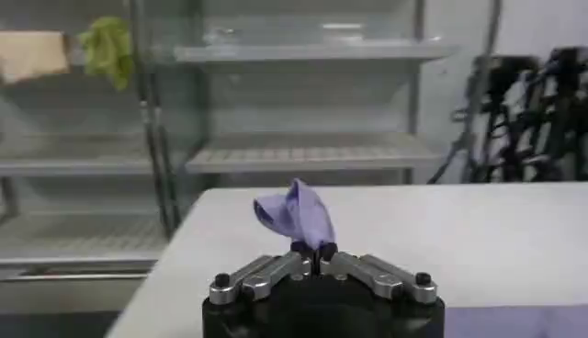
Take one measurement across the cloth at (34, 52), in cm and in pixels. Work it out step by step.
Physical size ≈ 13.9 cm
Edges: (34, 31), (34, 78)
Apparent size = 78 − 31 = 47 px
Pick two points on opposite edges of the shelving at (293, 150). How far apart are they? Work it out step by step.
Physical size ≈ 89.9 cm
Edges: (197, 153), (433, 148)
Apparent size = √((433 − 197)² + (153 − 148)²) = 236 px
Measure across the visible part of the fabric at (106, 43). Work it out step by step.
Physical size ≈ 20.6 cm
Edges: (101, 18), (115, 87)
Apparent size = √((115 − 101)² + (87 − 18)²) = 70 px
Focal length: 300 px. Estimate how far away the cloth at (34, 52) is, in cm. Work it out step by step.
Distance = focal length × physical size ÷ apparent size = 300 × 13.9 ÷ 47 = 88.7 cm
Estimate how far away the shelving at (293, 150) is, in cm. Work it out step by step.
Distance = focal length × physical size ÷ apparent size = 300 × 89.9 ÷ 236 = 114.3 cm
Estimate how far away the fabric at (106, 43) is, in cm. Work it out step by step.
Distance = focal length × physical size ÷ apparent size = 300 × 20.6 ÷ 70 = 88.3 cm
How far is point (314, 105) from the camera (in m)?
1.347
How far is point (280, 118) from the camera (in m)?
1.365
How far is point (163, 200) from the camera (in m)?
0.981
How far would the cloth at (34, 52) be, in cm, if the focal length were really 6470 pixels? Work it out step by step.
Distance = focal length × physical size ÷ apparent size = 6470 × 13.9 ÷ 47 = 1913.5 cm
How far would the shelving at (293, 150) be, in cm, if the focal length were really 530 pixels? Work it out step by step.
Distance = focal length × physical size ÷ apparent size = 530 × 89.9 ÷ 236 = 201.9 cm
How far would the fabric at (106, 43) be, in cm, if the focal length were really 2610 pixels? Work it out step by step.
Distance = focal length × physical size ÷ apparent size = 2610 × 20.6 ÷ 70 = 768.1 cm
